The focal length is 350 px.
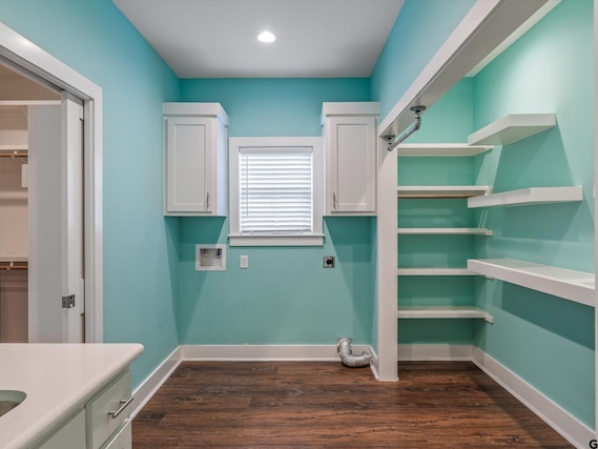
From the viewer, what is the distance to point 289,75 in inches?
133

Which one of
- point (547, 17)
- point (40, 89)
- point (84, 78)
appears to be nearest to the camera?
point (84, 78)

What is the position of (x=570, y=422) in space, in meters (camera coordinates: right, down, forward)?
(1.70, 1.24, 2.14)

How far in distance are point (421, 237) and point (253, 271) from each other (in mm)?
1704

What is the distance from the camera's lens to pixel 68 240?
1948 millimetres

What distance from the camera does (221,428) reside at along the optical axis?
2288 mm

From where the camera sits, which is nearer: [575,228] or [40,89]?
[575,228]

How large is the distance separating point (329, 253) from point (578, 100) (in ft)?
7.31

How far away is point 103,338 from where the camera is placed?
7.04ft

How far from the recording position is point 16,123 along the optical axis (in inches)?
112

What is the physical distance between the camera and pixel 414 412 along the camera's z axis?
2447 mm

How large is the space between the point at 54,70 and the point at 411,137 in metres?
2.85

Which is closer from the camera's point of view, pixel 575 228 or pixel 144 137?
pixel 575 228

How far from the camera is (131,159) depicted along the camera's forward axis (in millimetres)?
2521

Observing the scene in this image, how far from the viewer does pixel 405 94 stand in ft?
7.07

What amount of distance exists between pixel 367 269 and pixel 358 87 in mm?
1819

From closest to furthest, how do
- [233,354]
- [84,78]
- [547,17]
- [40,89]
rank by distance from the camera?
1. [84,78]
2. [547,17]
3. [40,89]
4. [233,354]

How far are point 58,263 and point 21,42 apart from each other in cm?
113

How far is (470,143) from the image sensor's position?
284 cm

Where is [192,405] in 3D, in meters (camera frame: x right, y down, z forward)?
(-0.79, 1.35, 2.59)

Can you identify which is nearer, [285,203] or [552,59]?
[552,59]

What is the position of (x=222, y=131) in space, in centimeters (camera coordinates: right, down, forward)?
(-73, -88, 330)

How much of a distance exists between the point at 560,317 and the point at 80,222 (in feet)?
10.1
